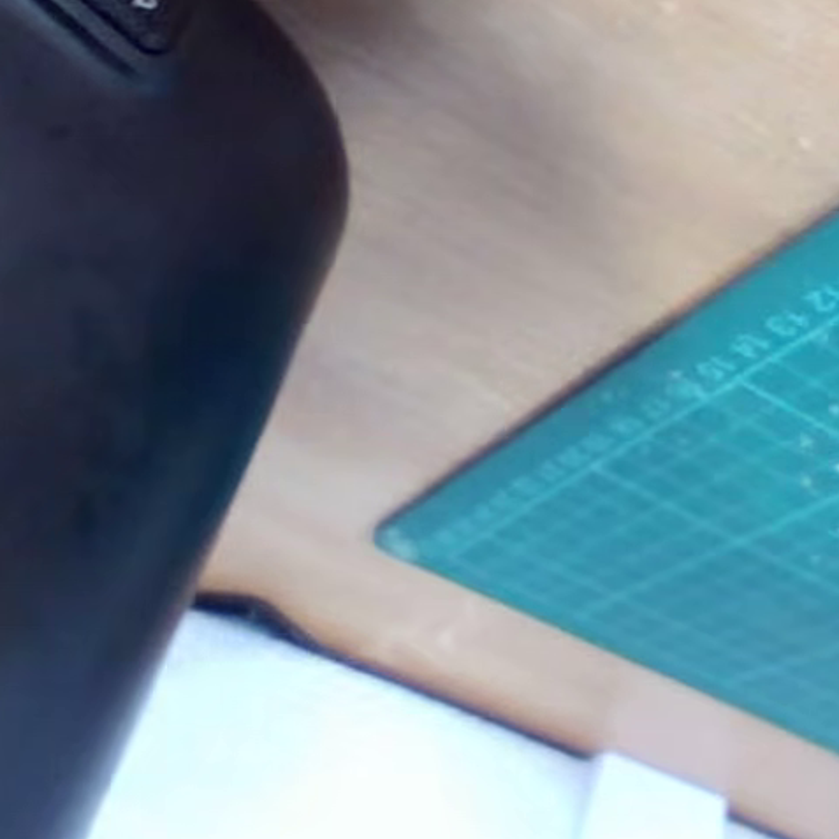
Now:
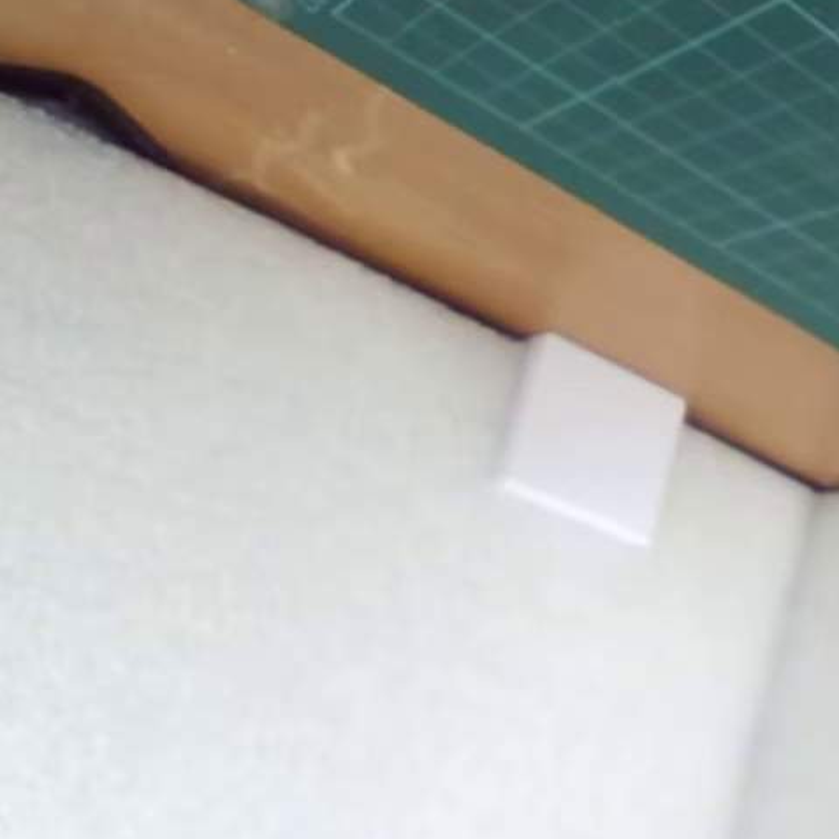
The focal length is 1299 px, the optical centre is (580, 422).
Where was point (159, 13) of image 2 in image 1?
[323, 558]
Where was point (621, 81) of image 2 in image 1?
[643, 587]
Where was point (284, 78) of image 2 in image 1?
[407, 591]
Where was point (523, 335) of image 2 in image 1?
[586, 754]
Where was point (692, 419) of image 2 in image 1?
[732, 814]
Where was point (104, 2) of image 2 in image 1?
[285, 553]
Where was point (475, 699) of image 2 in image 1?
out of view
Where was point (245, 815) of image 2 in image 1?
out of view
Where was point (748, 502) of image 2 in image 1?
out of view
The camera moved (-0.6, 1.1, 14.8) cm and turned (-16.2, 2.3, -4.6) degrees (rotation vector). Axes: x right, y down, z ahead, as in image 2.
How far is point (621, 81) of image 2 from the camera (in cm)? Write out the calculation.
Match in image 1: (643, 587)
Lens distortion: small
Corrected for the turn = (643, 587) rotated by (16.2, -2.3, 4.6) degrees = (592, 220)
Disparity in y = 220 − 81 = 139 px
Pixels from centre = 220 − 422 = -202 px
Depth = (focal length × move down − pixels from centre × move ahead) ÷ disparity = (1299 × 1.1 − (-202) × 14.8) ÷ 139 = (1428.9 − (-2989.6)) ÷ 139 = 4418.5 ÷ 139 = 31.8 cm
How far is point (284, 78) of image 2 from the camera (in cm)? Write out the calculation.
Match in image 1: (407, 591)
Lens distortion: small
Corrected for the turn = (407, 591) rotated by (16.2, -2.3, 4.6) degrees = (354, 205)
Disparity in y = 205 − 78 = 127 px
Pixels from centre = 205 − 422 = -217 px
Depth = (focal length × move down − pixels from centre × move ahead) ÷ disparity = (1299 × 1.1 − (-217) × 14.8) ÷ 127 = (1428.9 − (-3211.6)) ÷ 127 = 4640.5 ÷ 127 = 36.5 cm
